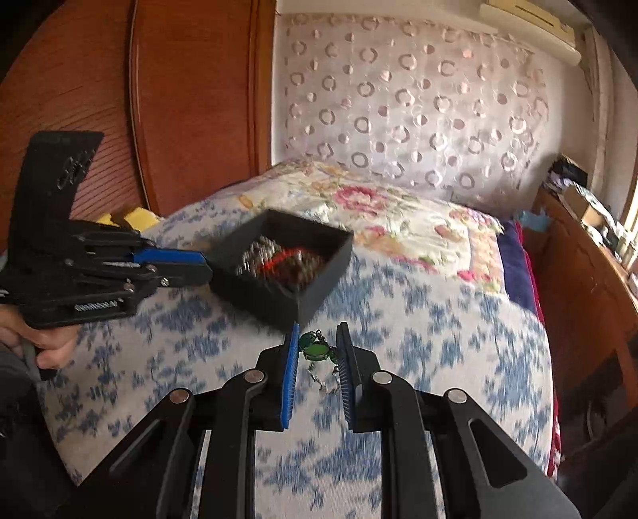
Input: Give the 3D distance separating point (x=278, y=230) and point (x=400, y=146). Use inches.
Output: Straight line: 73 inches.
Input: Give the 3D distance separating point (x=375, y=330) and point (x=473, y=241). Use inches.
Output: Straight line: 38 inches.
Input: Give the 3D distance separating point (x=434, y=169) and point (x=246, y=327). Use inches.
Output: Straight line: 80 inches.
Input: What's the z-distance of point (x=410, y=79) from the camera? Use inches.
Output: Roughly 54 inches.
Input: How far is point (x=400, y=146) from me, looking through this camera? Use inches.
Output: Somewhere near 69 inches.
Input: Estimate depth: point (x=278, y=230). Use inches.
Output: 13 inches or so.
